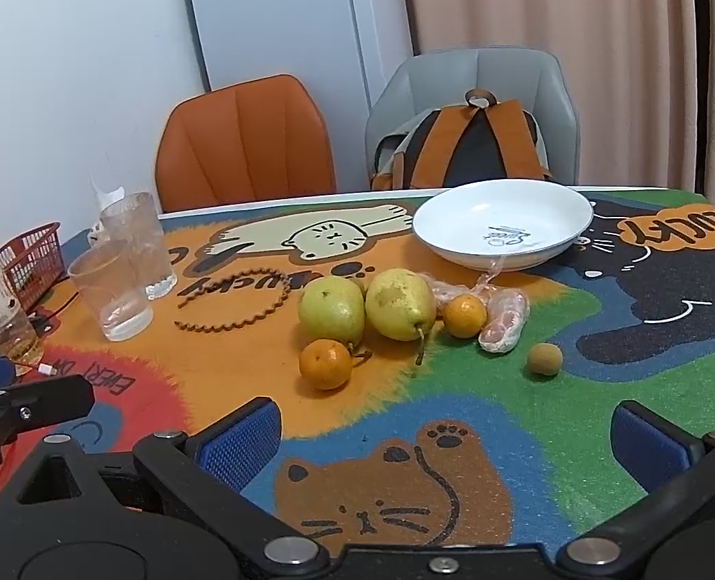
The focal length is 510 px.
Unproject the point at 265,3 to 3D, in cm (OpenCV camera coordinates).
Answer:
(-28.0, -77.4, 123.8)

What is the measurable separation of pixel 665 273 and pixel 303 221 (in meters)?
0.502

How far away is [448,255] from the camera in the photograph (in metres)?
0.521

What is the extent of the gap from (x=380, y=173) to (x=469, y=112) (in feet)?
0.734

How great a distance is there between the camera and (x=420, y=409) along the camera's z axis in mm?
389

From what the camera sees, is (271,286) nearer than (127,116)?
Yes

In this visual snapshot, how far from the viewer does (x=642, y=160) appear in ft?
5.203

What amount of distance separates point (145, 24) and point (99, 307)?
999 mm

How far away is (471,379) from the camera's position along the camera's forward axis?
40.6 centimetres

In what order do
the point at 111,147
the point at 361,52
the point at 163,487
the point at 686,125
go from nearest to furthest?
the point at 163,487
the point at 111,147
the point at 361,52
the point at 686,125

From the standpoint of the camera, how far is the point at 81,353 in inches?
22.68

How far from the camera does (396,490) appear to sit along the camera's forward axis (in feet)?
1.081

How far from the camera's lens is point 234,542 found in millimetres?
61

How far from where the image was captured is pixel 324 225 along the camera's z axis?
28.79 inches

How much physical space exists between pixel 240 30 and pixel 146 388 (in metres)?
1.161

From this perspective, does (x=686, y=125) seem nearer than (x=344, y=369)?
No

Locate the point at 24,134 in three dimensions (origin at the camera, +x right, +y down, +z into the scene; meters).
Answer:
(-0.714, -0.310, 0.878)

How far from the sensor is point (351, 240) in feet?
2.203

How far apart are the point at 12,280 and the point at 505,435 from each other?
735 mm

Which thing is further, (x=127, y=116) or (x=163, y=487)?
(x=127, y=116)

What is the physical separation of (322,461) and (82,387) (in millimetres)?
204

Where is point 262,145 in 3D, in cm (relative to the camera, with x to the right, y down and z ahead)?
(-26.4, -38.4, 133.6)

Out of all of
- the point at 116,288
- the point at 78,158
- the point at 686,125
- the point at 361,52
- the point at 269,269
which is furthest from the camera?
the point at 686,125
